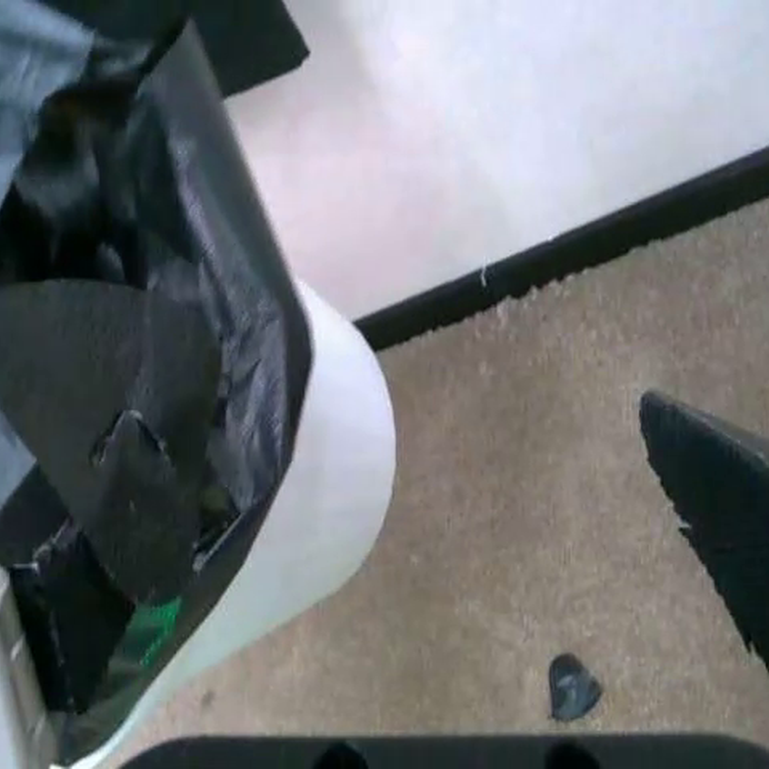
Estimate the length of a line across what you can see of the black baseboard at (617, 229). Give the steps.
Actual size ≈ 4.3 cm
Edge pixels: (611, 214), (627, 251)
Size in the image = √((627 − 611)² + (251 − 214)²) = 40 px
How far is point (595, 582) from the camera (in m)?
0.495
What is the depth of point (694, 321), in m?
0.534
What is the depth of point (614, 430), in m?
0.536
